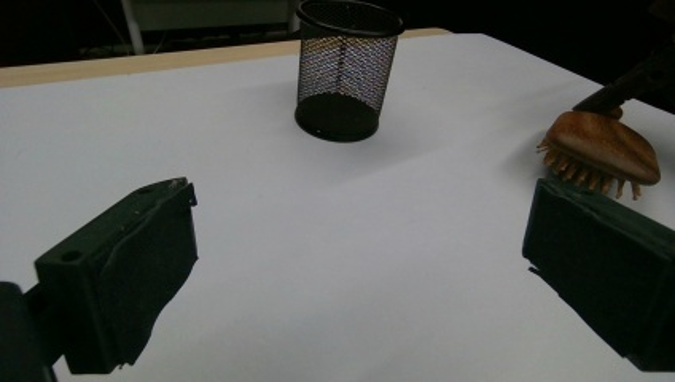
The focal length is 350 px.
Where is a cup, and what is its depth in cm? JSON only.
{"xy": [358, 56], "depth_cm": 26.5}
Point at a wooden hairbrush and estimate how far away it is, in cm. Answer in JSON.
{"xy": [599, 153], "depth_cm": 28.8}
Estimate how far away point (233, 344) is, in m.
0.172
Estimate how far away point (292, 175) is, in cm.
27.3
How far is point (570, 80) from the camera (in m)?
0.521
